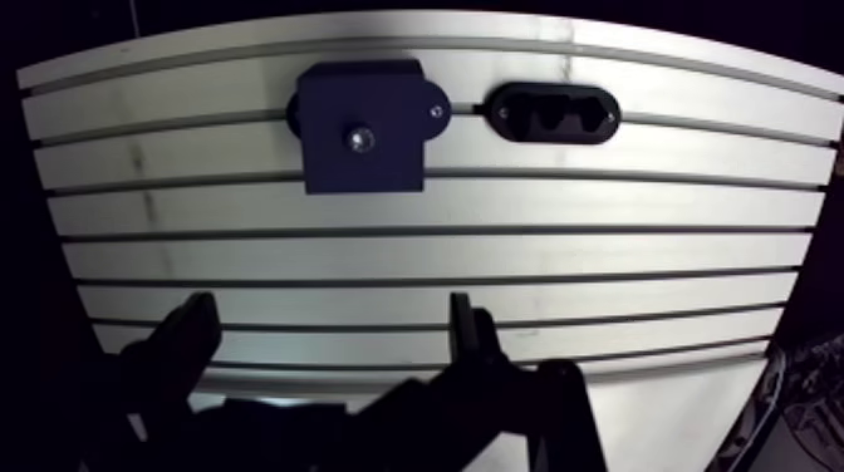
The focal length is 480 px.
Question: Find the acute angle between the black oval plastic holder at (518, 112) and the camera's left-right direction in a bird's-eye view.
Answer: 1 degree

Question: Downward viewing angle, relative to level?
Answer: 62 degrees

